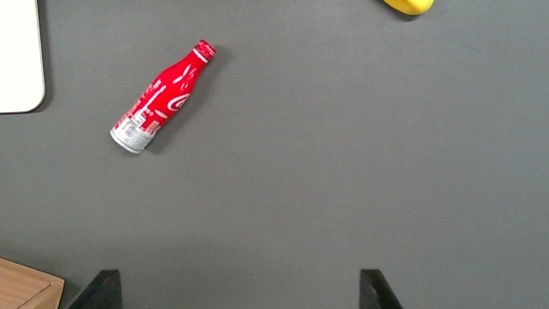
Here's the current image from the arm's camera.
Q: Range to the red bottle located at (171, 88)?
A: About 55.5 cm.
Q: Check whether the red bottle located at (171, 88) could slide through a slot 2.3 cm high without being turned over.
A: No.
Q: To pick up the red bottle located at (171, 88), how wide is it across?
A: About 5.0 cm.
